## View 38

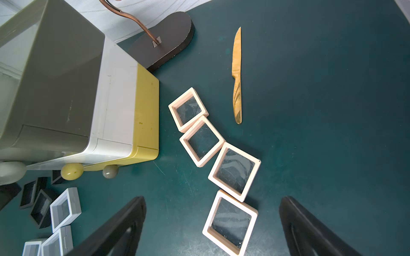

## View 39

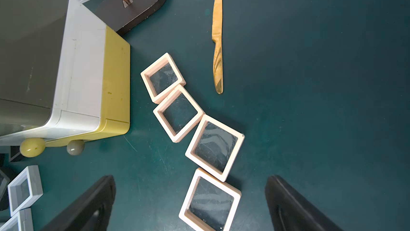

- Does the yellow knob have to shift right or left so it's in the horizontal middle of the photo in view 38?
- right
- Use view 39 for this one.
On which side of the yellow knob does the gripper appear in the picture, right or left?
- right
